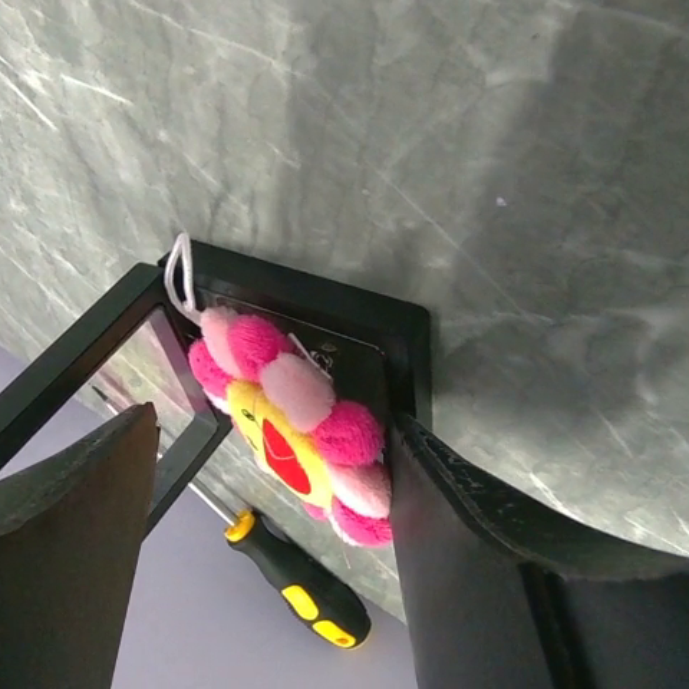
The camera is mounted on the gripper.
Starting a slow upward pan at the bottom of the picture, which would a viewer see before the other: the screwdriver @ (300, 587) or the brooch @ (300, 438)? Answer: the screwdriver
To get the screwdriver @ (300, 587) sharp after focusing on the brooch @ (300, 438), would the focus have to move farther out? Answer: yes
